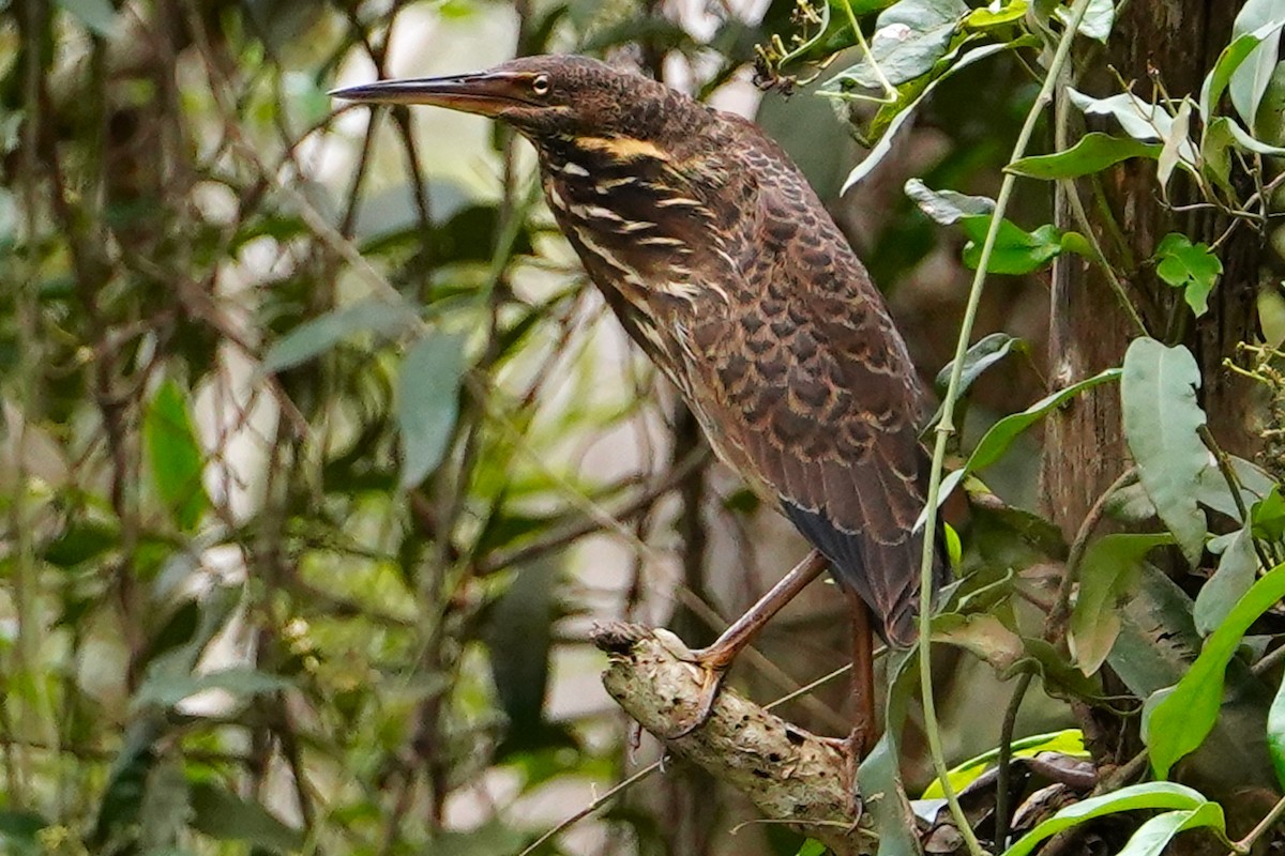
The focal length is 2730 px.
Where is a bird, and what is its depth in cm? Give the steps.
Location: (732, 322)
Edge pixels: (558, 56), (912, 641)
Size in pixels = sqrt((912 - 558)^2 + (641 - 56)^2) = 684 px
Actual size: about 34.0 cm
Distance = focal length * actual size / size in pixels = 2730 * 34.0 / 684 = 135.7 cm
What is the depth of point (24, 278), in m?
1.630
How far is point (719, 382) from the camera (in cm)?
135.7
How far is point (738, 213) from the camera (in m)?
1.364
